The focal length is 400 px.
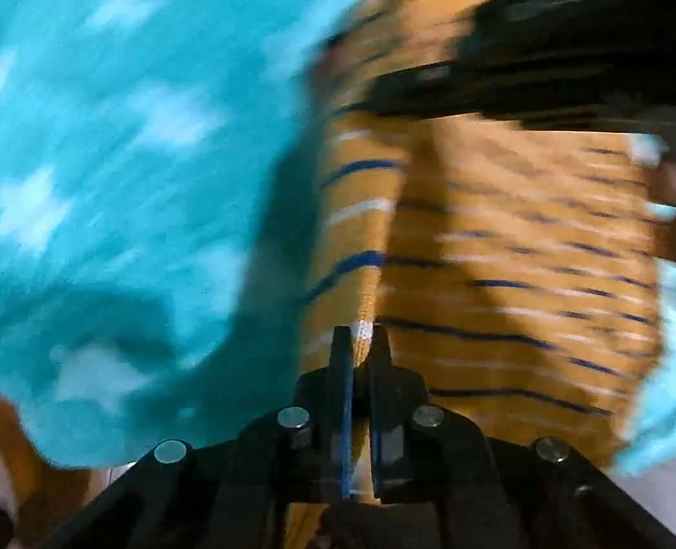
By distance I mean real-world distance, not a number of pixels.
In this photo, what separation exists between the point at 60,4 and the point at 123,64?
90 mm

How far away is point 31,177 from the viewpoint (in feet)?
0.61

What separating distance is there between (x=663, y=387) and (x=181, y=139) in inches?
25.87

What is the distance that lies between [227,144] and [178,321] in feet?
0.38

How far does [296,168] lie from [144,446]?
0.680ft

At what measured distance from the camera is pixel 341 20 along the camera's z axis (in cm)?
28.3

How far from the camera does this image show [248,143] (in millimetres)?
244

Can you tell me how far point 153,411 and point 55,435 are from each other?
71 mm

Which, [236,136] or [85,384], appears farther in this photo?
[236,136]

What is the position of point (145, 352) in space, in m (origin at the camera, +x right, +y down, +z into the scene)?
(-0.113, 0.048, 0.210)

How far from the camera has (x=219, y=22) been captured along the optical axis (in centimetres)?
24.1

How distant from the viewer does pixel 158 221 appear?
0.22m

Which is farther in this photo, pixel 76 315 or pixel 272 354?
pixel 272 354

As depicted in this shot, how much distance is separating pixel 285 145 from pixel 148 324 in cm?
14.6

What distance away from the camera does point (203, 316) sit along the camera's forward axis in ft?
0.74

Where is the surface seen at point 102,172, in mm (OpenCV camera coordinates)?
(-146, -58, 205)

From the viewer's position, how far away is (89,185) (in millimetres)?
202

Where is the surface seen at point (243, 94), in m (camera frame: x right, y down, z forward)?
(-0.067, -0.122, 0.245)

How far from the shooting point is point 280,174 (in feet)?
0.83

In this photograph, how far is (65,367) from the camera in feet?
0.62
